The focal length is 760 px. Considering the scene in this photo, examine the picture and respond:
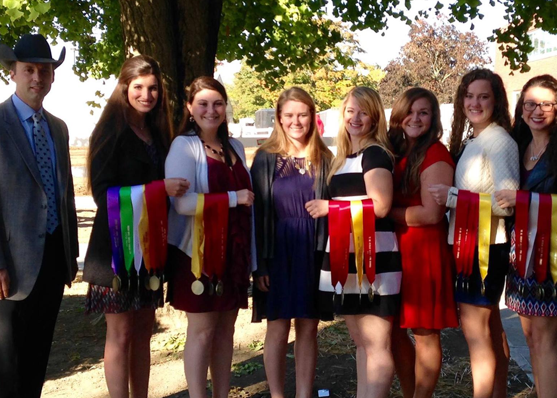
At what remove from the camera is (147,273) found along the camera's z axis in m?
3.92

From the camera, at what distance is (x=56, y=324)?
704 cm

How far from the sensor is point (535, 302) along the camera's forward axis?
3.74 meters

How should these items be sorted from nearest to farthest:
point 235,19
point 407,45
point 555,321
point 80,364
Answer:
point 555,321 → point 80,364 → point 235,19 → point 407,45

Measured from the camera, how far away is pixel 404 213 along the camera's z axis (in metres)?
3.99

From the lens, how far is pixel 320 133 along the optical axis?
437 centimetres

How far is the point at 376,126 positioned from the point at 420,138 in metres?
0.24

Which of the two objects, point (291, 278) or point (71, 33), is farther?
point (71, 33)

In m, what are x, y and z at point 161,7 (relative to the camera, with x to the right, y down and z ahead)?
(-0.94, -1.54, 6.25)

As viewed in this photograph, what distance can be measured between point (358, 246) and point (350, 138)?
1.97 feet

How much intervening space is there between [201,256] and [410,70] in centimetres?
4246

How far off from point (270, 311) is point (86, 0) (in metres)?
5.47

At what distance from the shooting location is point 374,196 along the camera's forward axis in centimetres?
391

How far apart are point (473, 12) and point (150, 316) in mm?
4130

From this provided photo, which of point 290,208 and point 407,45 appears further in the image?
point 407,45

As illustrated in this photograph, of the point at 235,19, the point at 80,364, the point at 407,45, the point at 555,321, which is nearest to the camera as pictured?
the point at 555,321

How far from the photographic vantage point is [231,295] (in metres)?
4.05

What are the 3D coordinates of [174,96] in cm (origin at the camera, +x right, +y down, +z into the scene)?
(-85, -84, 633)

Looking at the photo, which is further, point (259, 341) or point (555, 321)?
point (259, 341)

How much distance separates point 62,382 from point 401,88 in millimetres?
39796

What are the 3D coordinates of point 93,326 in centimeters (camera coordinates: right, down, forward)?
(-163, 113, 679)

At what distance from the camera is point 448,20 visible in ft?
27.3

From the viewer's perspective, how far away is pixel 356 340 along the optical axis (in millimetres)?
4128
